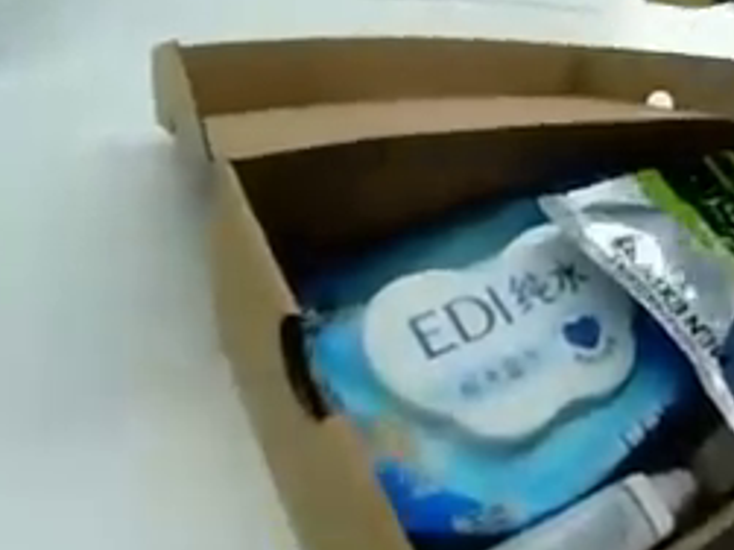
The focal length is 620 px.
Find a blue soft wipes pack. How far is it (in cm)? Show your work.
Position in the image: (498, 375)
Edge pixels: (421, 235), (577, 499)
Apparent span = √((577 − 421)² + (499 − 235)²) = 307 px
Real span ≈ 11.5 cm
Depth = focal length × real span / apparent span = 620 × 11.5 / 307 = 23.2 cm
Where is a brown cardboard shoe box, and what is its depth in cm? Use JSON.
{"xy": [334, 147], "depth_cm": 19.3}
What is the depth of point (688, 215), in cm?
25.5
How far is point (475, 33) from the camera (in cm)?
49.9
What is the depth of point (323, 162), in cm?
19.5
